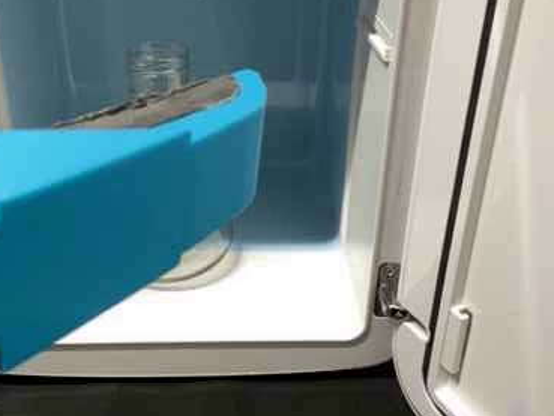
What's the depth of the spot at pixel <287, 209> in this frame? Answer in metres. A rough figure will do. 0.49m.
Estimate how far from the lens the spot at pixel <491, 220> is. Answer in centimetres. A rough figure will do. 28cm.
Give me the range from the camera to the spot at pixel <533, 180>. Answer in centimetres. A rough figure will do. 25cm.
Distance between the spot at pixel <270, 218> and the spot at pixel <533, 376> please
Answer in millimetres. 237mm.
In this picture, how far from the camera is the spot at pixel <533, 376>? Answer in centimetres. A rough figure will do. 28cm.
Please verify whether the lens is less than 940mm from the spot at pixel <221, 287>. Yes.
